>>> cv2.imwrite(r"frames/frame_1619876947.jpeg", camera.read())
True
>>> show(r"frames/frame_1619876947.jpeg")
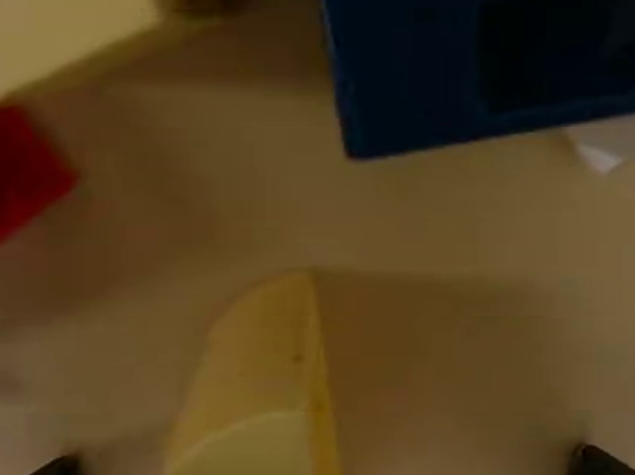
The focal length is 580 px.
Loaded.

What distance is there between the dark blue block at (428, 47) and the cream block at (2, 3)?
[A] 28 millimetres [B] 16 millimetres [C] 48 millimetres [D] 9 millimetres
A
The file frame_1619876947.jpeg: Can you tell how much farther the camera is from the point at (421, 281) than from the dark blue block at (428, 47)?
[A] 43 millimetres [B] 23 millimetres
A
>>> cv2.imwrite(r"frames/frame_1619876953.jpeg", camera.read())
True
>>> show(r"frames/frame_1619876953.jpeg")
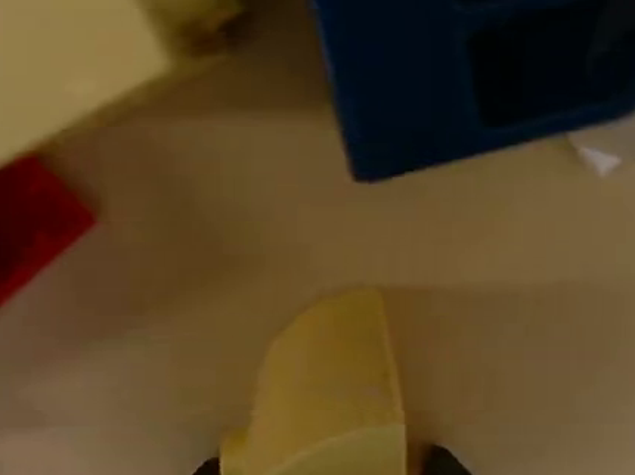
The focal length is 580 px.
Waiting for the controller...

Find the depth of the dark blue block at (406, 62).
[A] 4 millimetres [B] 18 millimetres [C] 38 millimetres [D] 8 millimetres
C
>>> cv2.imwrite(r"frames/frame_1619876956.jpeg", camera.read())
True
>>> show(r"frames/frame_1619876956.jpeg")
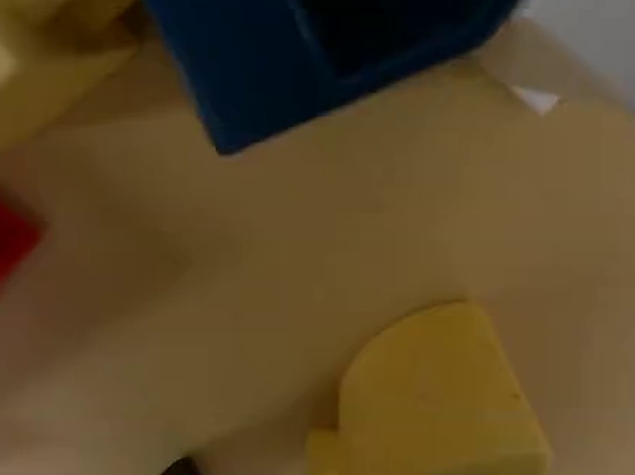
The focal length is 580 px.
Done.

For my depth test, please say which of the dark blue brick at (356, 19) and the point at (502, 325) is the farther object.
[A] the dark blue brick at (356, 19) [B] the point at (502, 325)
B
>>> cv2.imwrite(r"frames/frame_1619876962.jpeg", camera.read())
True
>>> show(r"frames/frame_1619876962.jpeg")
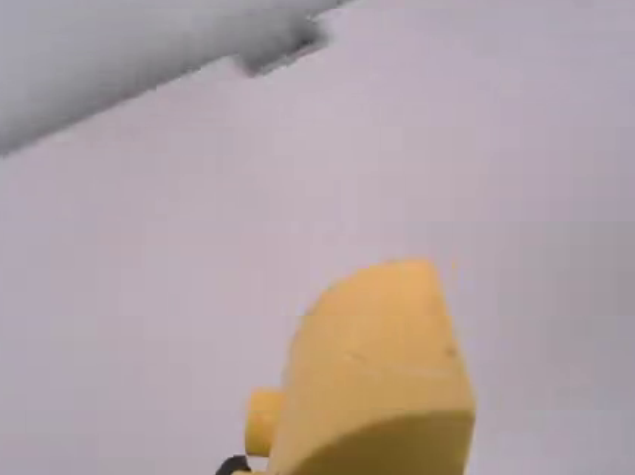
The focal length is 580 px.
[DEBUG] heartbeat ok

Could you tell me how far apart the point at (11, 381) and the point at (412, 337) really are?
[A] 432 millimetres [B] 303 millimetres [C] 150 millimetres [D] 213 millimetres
B
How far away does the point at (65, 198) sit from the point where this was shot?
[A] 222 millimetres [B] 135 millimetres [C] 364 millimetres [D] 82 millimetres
C
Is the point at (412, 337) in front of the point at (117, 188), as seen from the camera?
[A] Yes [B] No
A
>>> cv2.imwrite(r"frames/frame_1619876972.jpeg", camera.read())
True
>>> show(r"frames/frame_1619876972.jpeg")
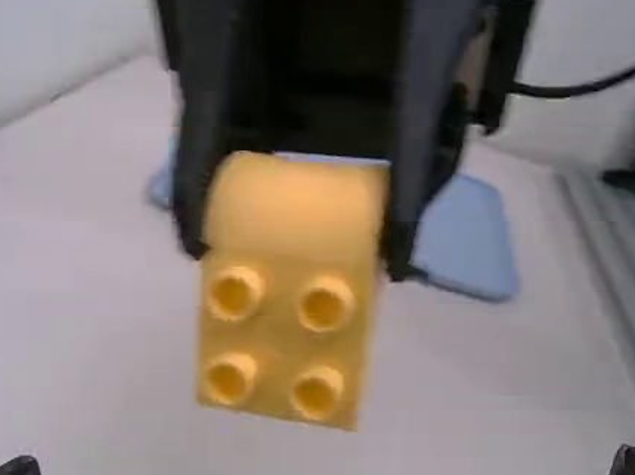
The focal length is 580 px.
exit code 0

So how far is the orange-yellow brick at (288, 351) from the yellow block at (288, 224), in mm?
22 millimetres
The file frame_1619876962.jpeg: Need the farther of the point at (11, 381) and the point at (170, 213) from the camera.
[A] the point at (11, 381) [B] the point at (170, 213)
B
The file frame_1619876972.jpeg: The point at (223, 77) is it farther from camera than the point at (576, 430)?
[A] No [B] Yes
A
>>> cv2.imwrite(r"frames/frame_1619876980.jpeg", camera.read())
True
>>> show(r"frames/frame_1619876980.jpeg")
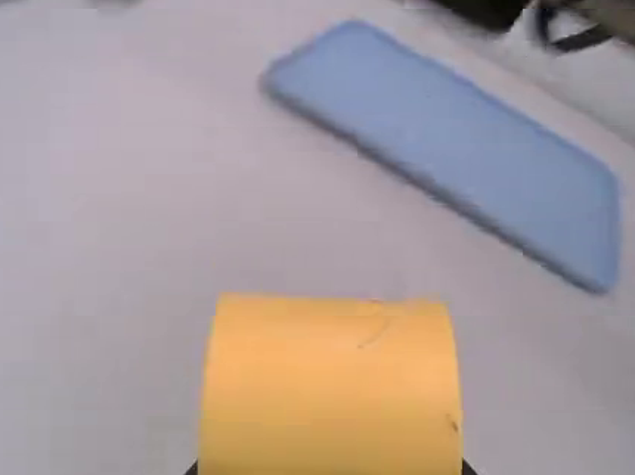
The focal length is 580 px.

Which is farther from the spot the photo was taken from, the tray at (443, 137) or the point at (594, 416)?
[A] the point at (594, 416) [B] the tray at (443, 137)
B
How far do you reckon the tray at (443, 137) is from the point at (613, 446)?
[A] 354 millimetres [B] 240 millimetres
A
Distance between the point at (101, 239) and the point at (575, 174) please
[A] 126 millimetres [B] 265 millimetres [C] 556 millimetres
C
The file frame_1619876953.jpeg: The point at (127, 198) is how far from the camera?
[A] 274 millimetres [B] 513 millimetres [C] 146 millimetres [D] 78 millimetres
D
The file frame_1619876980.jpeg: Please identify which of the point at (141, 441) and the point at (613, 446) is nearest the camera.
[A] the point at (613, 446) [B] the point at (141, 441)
B
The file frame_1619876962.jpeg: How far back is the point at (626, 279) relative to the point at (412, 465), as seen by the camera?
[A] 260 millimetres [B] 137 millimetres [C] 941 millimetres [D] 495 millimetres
A
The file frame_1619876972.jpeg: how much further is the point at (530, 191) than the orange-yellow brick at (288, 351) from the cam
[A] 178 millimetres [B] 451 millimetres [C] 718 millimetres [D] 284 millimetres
C
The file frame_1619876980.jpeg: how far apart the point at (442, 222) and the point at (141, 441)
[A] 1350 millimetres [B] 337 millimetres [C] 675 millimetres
B
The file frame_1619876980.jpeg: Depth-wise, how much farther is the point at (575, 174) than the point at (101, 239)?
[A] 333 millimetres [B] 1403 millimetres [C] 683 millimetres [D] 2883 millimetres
A
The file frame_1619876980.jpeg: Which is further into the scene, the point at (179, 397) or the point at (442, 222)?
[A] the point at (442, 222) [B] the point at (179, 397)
A
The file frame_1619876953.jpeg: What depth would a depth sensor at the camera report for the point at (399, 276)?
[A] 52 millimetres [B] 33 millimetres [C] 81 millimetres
C
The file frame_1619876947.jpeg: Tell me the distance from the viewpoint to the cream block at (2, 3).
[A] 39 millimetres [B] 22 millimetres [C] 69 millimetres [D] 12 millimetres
A
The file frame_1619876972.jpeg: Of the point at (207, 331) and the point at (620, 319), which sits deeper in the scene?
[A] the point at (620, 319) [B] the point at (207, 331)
A
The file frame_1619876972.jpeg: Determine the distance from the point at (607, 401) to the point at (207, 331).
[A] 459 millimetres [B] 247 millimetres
A
